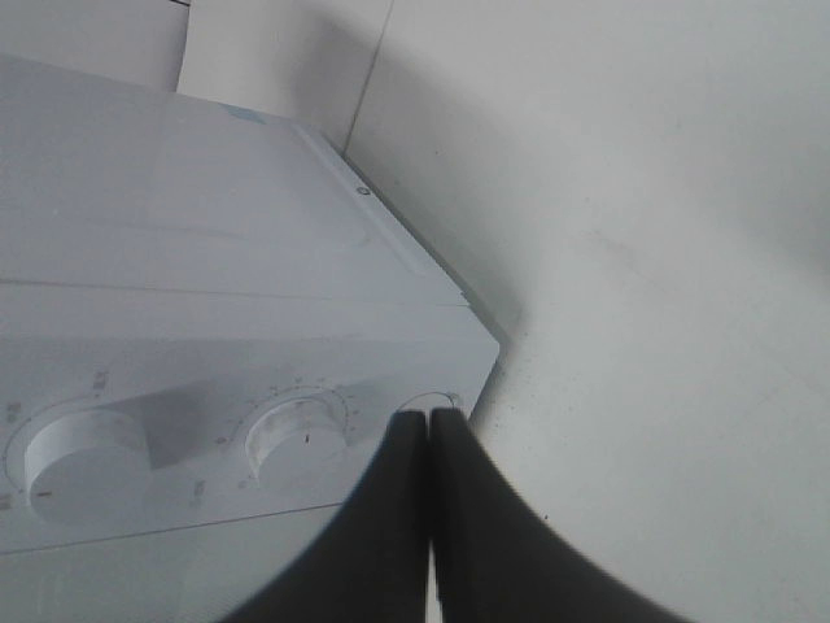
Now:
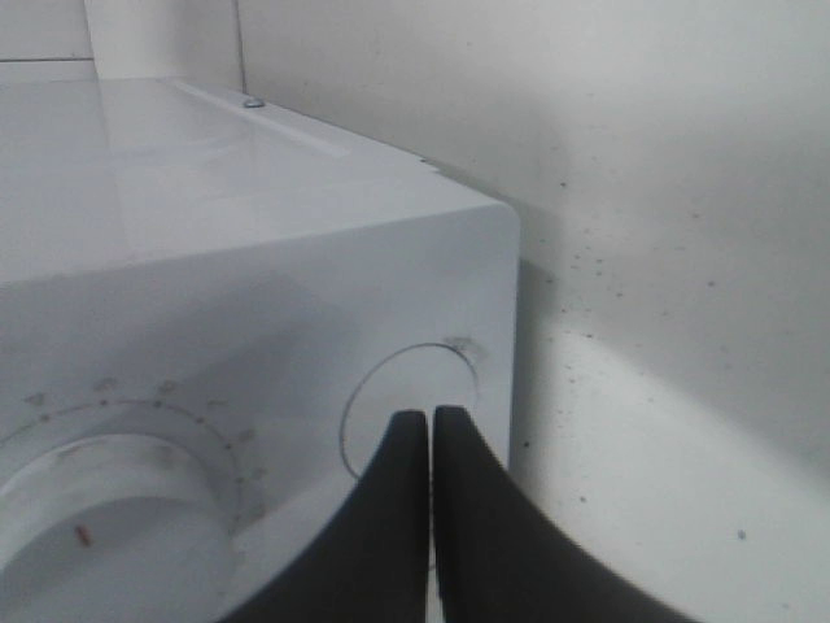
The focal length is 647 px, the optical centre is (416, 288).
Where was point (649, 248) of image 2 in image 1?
[549, 382]
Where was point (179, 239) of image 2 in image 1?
[362, 328]
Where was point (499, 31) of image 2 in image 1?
[517, 249]
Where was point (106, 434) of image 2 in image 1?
[312, 398]
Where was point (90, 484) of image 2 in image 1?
[310, 419]
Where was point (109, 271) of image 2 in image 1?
[341, 341]
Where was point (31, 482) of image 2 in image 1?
[287, 411]
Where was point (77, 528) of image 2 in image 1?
[306, 435]
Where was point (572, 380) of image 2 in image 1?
[497, 425]
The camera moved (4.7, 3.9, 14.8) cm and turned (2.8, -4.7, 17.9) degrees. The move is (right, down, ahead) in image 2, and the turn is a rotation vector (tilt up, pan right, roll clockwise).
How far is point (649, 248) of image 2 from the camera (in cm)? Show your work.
In image 1: (549, 382)
Lens distortion: small
Corrected for the turn = (549, 382) rotated by (-2.8, 4.7, -17.9) degrees = (634, 361)
Parallax in y = 361 - 248 = 113 px
Pixels from centre = 361 - 288 = 73 px
Depth = (focal length * move down - pixels from centre * move ahead) / parallax = (647 * 3.9 - 73 * 14.8) / 113 = (2523.3 - 1080.4) / 113 = 1442.9 / 113 = 12.8 cm
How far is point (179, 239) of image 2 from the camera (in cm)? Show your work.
In image 1: (362, 328)
Lens distortion: small
Corrected for the turn = (362, 328) rotated by (-2.8, 4.7, -17.9) degrees = (434, 366)
Parallax in x = 434 - 179 = 255 px
Pixels from centre = 434 - 416 = 18 px
Depth = (focal length * move right - pixels from centre * move ahead) / parallax = (647 * 4.7 - 18 * 14.8) / 255 = (3040.9 - 266.4) / 255 = 2774.5 / 255 = 10.9 cm
